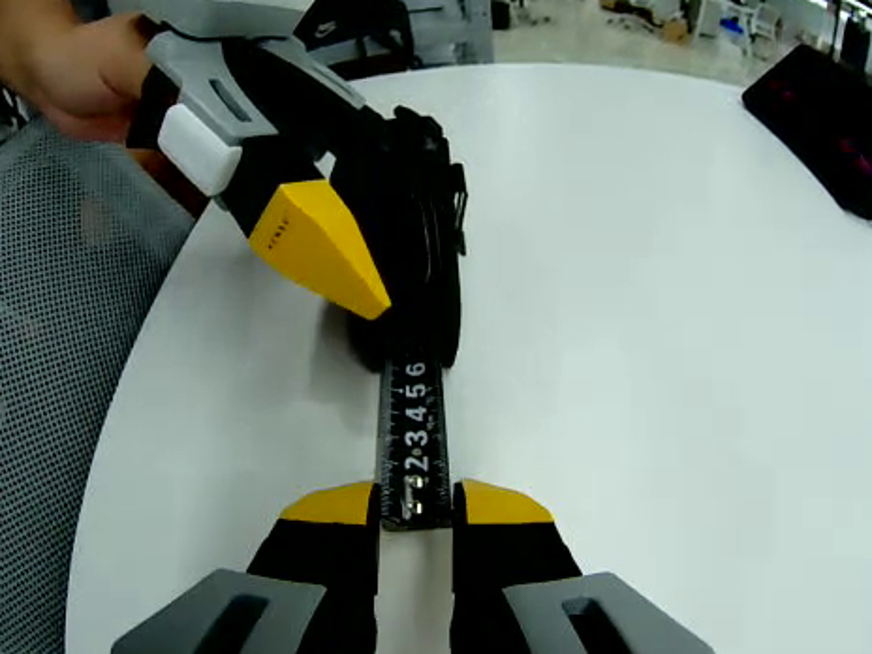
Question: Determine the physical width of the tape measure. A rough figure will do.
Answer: About 0.02m across.

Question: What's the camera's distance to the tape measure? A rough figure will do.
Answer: Somewhere near 0.13m.

